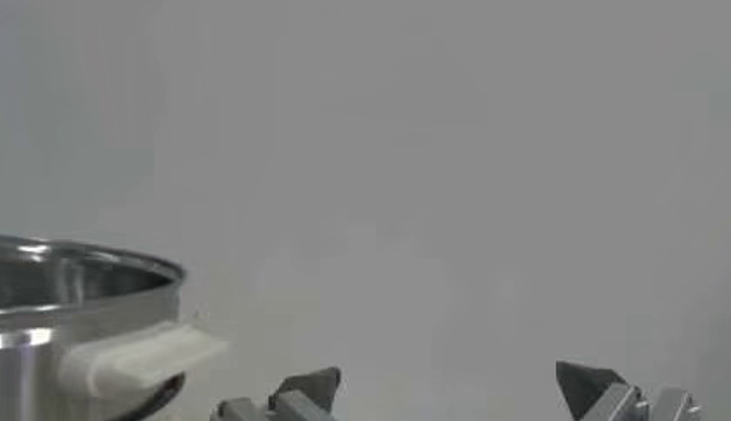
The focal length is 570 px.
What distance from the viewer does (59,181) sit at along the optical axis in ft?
2.157

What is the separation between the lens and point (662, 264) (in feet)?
1.658

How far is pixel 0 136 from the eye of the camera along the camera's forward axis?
26.54 inches

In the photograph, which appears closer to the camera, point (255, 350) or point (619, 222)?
point (619, 222)

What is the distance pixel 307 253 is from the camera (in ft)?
1.942

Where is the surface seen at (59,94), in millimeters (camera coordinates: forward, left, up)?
(658, 322, 121)

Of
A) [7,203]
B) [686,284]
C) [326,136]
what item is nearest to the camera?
[686,284]

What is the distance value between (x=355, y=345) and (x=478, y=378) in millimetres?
128

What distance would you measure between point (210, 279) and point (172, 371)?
309mm

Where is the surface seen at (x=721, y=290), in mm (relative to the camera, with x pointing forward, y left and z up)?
(490, -331, -73)

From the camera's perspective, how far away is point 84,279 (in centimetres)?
49.1

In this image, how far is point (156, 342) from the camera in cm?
33.0

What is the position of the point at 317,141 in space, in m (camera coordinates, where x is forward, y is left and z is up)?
(0.592, 0.046, 0.069)

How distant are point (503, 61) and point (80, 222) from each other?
0.475 meters

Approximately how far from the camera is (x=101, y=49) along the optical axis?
0.647 meters

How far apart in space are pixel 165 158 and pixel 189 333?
0.315 m

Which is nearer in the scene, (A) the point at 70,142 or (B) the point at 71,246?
(B) the point at 71,246

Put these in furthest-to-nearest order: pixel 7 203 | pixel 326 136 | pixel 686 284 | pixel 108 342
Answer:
pixel 7 203 > pixel 326 136 > pixel 686 284 > pixel 108 342

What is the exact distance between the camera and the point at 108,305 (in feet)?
1.045

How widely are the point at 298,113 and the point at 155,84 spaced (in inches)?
6.22

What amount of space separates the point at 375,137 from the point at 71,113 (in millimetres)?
330

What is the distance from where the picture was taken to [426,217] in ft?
1.860

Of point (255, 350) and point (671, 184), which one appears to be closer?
point (671, 184)
